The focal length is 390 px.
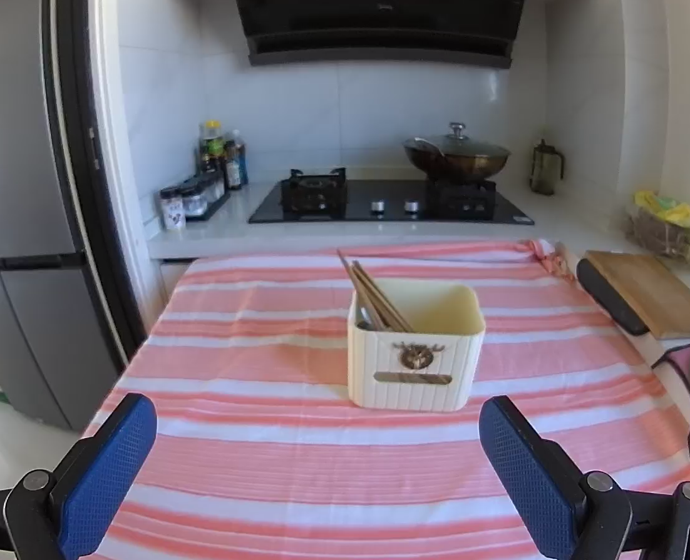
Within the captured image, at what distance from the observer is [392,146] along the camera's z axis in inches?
52.40

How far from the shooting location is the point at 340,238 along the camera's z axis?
858mm

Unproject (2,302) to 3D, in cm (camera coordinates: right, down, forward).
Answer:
(-115.3, 7.0, 92.8)

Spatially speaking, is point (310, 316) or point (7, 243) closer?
point (310, 316)

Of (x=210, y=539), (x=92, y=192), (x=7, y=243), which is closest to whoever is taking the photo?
(x=210, y=539)

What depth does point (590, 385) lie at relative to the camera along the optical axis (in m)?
0.48

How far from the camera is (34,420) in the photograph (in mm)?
1238

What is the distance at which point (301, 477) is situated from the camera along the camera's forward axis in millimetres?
388

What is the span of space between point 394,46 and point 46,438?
201.5 centimetres

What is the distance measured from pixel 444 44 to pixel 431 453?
46.78 inches

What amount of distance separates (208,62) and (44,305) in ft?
3.30

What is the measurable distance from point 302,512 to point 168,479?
160 millimetres

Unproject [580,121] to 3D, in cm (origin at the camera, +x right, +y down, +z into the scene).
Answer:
(76.6, -50.9, 100.1)

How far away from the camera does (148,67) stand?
81.1 cm

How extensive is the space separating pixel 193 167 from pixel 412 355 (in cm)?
103.3

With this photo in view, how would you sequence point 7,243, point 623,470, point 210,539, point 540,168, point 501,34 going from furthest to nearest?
point 540,168, point 501,34, point 7,243, point 623,470, point 210,539

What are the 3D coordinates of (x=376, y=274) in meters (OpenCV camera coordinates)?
(0.065, -0.010, 0.799)

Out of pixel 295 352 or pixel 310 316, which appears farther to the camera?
pixel 310 316

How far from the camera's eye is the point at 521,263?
2.737ft

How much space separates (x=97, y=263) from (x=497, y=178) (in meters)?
1.36

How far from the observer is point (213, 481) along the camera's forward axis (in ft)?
1.23

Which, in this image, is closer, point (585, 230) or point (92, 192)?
point (92, 192)

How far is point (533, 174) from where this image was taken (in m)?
1.26
